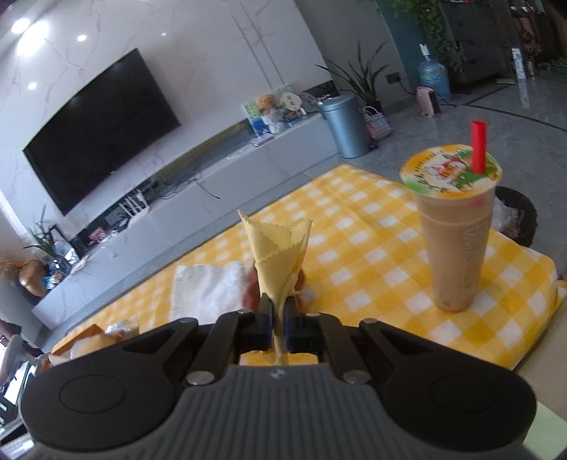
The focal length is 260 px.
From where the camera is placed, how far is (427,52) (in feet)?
4.879

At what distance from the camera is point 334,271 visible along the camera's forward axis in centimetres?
36.9

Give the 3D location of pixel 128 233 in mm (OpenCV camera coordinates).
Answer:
(-998, -26, 1547)

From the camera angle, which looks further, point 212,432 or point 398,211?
point 398,211

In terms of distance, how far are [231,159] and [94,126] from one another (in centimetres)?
97.3

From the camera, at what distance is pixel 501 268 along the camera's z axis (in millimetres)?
238

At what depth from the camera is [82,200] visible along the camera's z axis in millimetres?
1476

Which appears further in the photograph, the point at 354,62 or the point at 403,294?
the point at 354,62

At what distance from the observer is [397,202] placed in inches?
16.42

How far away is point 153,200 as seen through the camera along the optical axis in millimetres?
1686

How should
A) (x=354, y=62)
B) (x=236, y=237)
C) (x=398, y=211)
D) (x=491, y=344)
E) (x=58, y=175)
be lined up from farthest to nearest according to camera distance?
(x=354, y=62), (x=58, y=175), (x=236, y=237), (x=398, y=211), (x=491, y=344)

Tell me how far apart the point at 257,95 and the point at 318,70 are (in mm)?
477

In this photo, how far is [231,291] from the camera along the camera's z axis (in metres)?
0.337

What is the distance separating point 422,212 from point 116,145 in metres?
1.779

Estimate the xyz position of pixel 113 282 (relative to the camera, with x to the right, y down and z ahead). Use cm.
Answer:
(-123.1, 32.9, 165.7)

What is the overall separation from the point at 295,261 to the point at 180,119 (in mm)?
1739

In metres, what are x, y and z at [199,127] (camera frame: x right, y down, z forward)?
(-0.536, -0.734, 1.599)

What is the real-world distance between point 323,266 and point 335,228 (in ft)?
0.270

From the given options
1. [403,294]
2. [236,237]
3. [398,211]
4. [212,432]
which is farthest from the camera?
[236,237]

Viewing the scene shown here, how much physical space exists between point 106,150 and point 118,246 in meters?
0.655

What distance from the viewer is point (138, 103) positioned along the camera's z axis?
1.319 meters

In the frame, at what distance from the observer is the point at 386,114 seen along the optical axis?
6.184ft

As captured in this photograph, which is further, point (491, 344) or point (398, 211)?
point (398, 211)
